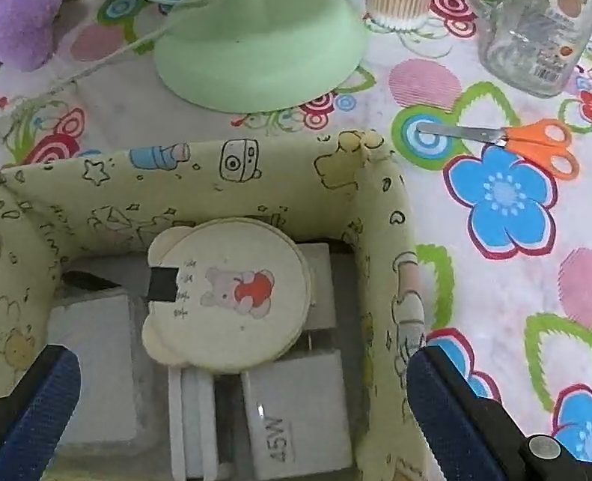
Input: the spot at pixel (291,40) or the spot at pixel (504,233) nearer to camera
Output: the spot at pixel (504,233)
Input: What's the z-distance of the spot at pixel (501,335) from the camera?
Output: 25cm
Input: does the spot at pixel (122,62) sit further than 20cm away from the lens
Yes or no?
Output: yes
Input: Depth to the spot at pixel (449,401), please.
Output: 9cm
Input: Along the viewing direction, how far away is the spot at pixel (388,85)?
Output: 33cm
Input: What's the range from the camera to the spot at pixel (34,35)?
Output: 34cm
